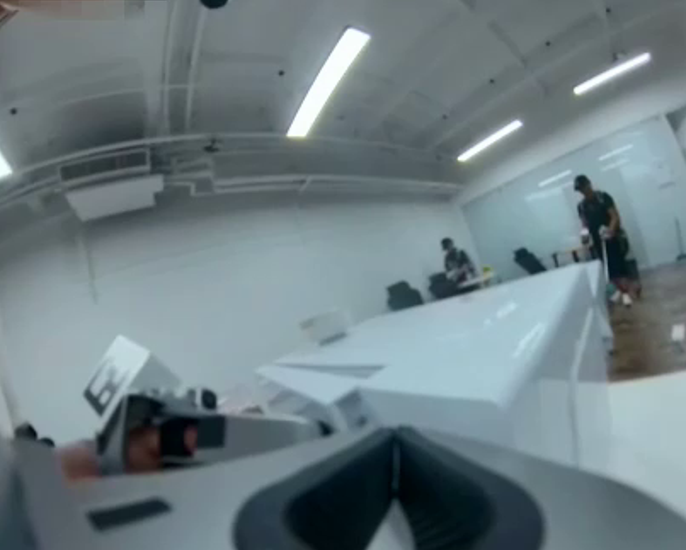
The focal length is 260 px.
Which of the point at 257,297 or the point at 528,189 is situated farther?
the point at 528,189

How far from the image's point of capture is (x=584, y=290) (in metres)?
0.201

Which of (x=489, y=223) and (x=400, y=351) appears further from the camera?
(x=489, y=223)

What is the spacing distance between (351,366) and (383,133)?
196.80 inches

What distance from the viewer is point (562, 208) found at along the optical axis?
140.72 inches

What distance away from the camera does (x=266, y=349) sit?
2.984m

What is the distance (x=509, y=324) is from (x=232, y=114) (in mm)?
3780

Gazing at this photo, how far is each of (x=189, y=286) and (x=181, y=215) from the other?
0.904 metres

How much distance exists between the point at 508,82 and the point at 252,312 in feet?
16.958

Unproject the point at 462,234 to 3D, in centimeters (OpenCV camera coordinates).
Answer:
(270.2, -99.5, 548.9)

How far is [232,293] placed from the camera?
9.921 feet

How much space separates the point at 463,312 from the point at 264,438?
222 mm

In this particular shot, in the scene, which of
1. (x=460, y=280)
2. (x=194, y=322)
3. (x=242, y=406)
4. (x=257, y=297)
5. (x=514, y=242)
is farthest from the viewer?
(x=514, y=242)

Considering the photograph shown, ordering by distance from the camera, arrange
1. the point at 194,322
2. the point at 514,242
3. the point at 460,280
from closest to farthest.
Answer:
the point at 194,322, the point at 460,280, the point at 514,242

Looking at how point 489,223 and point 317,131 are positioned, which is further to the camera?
point 489,223

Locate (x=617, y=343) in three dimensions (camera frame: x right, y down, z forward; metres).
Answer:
(2.525, 0.578, 1.510)

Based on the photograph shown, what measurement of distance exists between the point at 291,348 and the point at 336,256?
57.67 inches

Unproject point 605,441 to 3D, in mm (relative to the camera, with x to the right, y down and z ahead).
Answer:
(299, 192, 164)

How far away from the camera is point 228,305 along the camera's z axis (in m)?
2.965

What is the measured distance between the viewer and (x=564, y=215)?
3.571 metres

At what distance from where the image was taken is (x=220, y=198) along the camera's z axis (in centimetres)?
330.0

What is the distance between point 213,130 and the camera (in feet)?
10.015

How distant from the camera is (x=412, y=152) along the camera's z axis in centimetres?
460.3
